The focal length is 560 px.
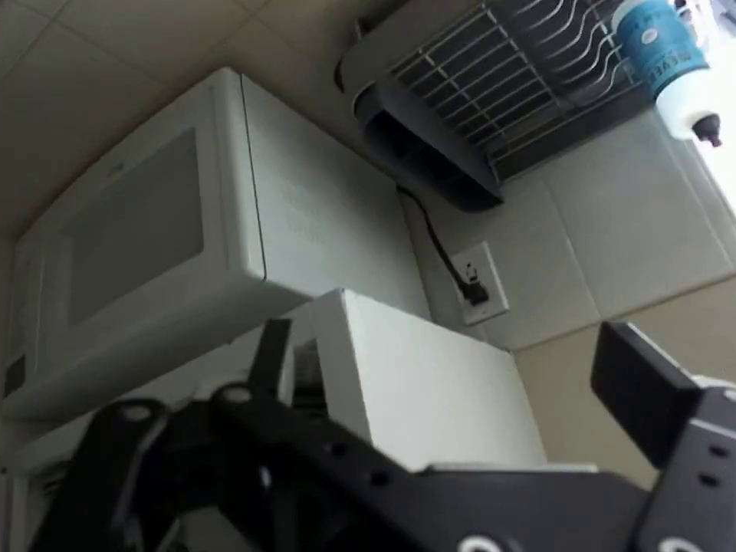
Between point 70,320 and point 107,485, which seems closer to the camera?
point 107,485

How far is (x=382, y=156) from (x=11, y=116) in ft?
1.557

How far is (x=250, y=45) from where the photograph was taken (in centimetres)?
66.9

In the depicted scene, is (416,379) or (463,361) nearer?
(416,379)

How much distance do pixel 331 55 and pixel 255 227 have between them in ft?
0.888

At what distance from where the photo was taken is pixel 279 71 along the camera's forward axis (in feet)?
2.344

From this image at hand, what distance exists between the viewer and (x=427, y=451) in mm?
492

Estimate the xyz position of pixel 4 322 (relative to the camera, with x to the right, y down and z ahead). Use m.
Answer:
(-0.572, 0.073, 0.855)

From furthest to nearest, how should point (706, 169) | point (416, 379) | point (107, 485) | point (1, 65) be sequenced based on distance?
point (706, 169), point (1, 65), point (416, 379), point (107, 485)

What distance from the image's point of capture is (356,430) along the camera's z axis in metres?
0.440

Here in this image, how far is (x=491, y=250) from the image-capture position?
842 mm

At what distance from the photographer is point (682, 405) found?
125 mm

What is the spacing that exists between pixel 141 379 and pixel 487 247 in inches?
20.54

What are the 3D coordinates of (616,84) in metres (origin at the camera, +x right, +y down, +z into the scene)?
(0.332, -0.257, 0.777)

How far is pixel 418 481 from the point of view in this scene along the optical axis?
0.083m

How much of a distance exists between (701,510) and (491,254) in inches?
30.57

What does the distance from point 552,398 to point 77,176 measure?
741 millimetres

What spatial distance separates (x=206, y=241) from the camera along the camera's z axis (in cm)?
58.7

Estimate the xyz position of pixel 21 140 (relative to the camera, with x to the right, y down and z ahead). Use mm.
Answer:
(-464, -181, 729)

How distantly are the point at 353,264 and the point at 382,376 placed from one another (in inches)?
10.37

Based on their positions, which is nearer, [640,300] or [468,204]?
[640,300]

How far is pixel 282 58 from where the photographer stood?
698mm

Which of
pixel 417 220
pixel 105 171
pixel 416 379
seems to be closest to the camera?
pixel 416 379
